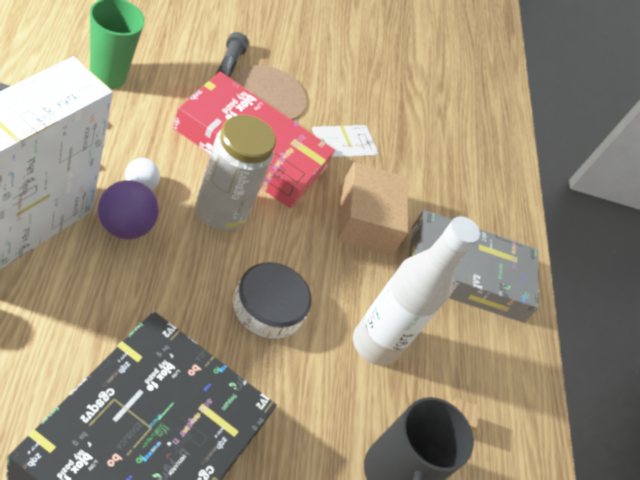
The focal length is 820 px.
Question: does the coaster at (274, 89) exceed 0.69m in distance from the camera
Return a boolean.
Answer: true

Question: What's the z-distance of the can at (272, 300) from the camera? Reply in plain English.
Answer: Around 0.909m.

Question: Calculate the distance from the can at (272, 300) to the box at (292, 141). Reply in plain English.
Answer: It comes to 0.242m.

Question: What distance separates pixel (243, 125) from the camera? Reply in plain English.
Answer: It's 0.899m away.

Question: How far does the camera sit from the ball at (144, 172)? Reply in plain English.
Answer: I'd estimate 0.951m.

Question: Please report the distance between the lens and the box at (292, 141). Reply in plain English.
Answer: 1.053m or so.

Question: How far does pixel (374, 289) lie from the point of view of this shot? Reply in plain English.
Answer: I'd estimate 1.008m.

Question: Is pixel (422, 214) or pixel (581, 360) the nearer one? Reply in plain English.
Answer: The nearer one is pixel (422, 214).

